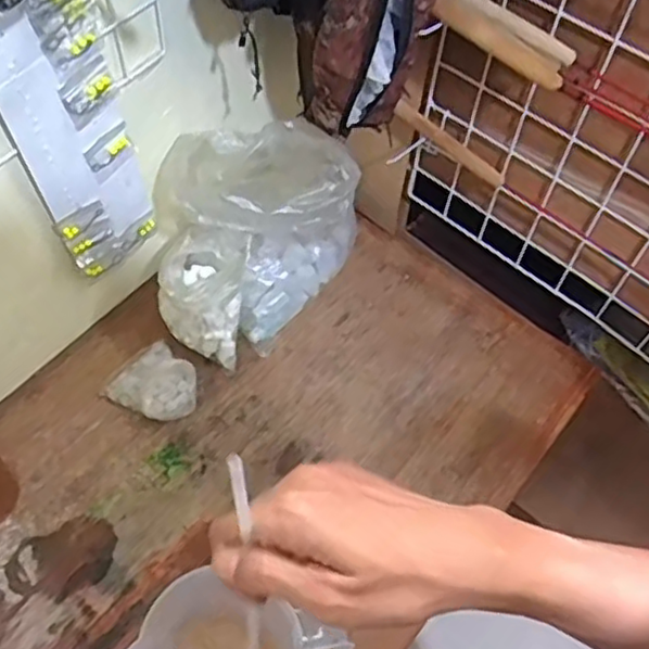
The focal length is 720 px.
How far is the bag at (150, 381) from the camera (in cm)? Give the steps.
Endpoints: (126, 364), (189, 414)
Actual span ~ 9.0 cm
Span in the image = sqrt((189 - 126)**2 + (414 - 364)**2) = 80 px
Depth = focal length * actual span / span in the image = 720 * 9.0 / 80 = 81.0 cm
